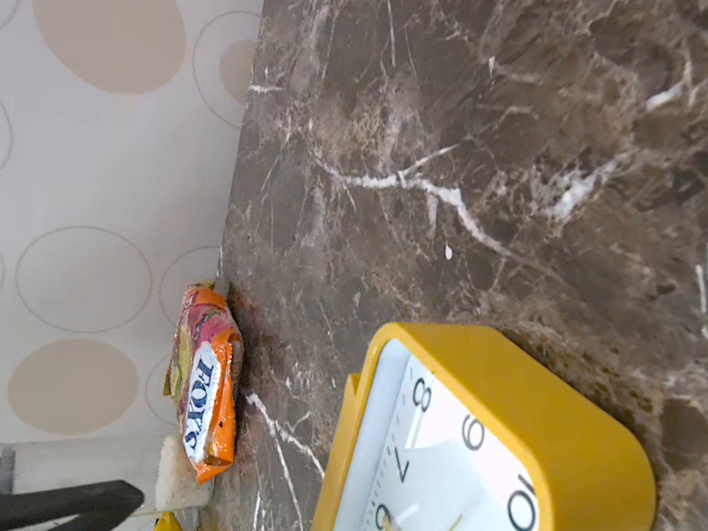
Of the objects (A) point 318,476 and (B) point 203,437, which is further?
(B) point 203,437

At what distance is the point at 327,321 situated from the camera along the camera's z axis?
1.047ft

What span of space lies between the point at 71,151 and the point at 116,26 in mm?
111

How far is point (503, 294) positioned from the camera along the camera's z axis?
0.600 feet

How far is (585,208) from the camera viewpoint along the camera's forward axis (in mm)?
152

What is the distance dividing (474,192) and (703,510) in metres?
0.14

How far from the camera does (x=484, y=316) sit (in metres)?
0.19

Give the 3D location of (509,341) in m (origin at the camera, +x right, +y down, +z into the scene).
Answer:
(0.053, 0.024, 0.167)

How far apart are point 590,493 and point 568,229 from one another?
0.08m

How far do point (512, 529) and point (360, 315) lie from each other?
0.17 m

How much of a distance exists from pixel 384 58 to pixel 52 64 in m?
0.36

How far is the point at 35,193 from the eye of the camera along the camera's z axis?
0.56 metres

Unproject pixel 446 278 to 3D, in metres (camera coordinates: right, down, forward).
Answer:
(0.040, 0.005, 0.216)

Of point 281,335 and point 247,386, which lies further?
point 247,386

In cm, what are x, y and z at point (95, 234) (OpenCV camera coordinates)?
(-23.4, -2.3, 58.1)

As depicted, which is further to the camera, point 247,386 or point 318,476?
point 247,386

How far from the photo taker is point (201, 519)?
0.53 m

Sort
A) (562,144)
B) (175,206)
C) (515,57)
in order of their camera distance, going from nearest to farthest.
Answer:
(562,144)
(515,57)
(175,206)

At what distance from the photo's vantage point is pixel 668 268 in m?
0.12

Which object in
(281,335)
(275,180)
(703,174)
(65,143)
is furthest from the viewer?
(65,143)

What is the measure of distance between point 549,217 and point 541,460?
8.5 cm

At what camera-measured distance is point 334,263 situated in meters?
0.32

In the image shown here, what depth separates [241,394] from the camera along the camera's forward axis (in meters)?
0.45
